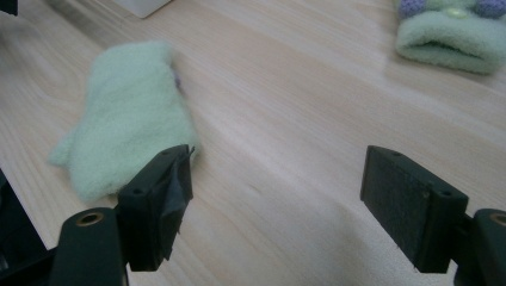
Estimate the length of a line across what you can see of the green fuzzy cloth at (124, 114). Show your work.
Real size ≈ 8.6 cm
Edges: (51, 152), (177, 88)
Size in pixels = √((177 - 51)² + (152 - 88)²) = 141 px
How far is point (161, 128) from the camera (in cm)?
13.4
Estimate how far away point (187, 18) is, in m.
0.219
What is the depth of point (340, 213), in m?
0.124
